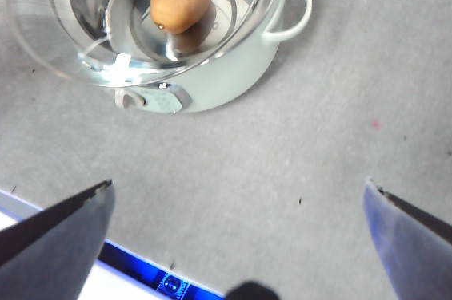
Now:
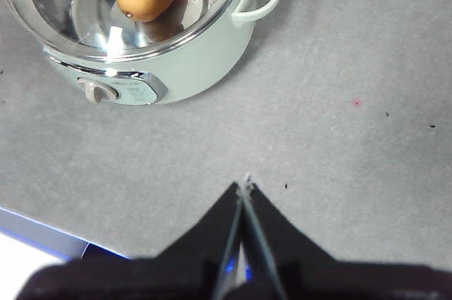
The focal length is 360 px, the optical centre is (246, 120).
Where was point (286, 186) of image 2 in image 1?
[299, 201]
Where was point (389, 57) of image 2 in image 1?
[410, 81]
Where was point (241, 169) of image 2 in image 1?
[257, 181]
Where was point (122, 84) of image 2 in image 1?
[150, 93]
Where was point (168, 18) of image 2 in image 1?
[197, 31]
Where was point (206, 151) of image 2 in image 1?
[224, 162]
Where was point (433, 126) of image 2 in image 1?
[450, 153]
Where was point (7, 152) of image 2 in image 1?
[34, 148]
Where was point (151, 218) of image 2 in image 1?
[167, 222]
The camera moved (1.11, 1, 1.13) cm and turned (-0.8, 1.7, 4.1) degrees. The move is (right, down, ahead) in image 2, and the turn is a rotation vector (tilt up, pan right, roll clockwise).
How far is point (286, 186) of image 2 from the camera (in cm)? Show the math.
In image 1: (299, 201)
Lens distortion: small
Without the rotation = (299, 201) rotated by (0.8, -1.7, -4.1) degrees = (293, 192)
Shift in x = 293 - 286 = 7 px, too small to triangulate
Estimated depth ~ 41.8 cm
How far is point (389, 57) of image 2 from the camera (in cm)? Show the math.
In image 1: (410, 81)
Lens distortion: small
Without the rotation = (410, 81) rotated by (0.8, -1.7, -4.1) degrees = (394, 65)
Shift in y = 65 - 57 = 8 px, too small to triangulate
Estimated depth ~ 45.3 cm
